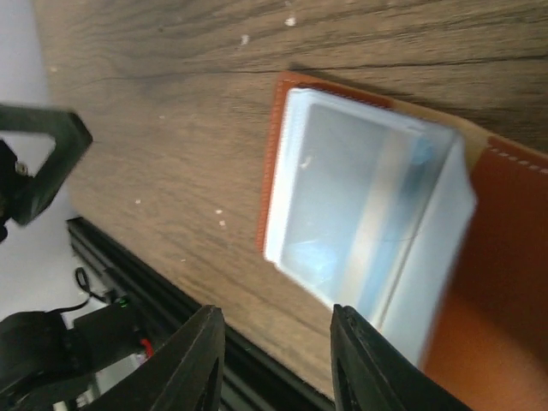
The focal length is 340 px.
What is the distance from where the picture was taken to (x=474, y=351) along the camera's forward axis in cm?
12.3

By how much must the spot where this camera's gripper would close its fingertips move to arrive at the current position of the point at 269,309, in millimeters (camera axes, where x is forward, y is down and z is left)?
(120, 33, 4)

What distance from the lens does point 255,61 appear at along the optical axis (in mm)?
175

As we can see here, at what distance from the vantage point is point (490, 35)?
102mm

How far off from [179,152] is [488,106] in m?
0.20

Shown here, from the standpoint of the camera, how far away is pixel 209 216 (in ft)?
0.79

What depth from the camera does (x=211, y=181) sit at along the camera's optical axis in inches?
9.03

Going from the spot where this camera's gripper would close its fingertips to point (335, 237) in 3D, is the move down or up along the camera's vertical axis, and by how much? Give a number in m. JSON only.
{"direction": "up", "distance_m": 0.020}

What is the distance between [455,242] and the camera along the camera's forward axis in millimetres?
115

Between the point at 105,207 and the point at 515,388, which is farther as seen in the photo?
the point at 105,207

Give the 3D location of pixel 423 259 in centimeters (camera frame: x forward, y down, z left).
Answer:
(12.3, 2.0, -5.6)

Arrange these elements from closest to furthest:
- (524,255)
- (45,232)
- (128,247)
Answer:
1. (524,255)
2. (128,247)
3. (45,232)

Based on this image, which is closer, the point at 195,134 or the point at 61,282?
the point at 195,134

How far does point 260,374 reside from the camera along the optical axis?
0.25 meters

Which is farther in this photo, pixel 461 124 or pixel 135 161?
pixel 135 161

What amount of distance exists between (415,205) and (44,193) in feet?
0.52

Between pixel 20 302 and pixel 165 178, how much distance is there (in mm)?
508

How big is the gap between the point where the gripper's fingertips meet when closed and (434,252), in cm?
6.4

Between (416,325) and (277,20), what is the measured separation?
0.15m

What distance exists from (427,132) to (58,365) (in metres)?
0.36

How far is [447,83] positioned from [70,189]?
0.55 meters

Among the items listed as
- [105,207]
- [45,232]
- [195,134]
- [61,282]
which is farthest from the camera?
[61,282]

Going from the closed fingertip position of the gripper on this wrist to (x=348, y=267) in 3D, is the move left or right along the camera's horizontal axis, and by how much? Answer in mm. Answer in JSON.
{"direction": "right", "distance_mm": 32}

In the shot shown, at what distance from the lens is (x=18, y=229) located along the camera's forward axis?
0.55 meters

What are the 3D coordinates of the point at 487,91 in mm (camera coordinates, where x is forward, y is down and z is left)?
(105, -36, -69)

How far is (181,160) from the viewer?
25.3 cm

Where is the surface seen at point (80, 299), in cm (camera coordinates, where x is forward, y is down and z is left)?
(65.3, 18.5, 37.9)
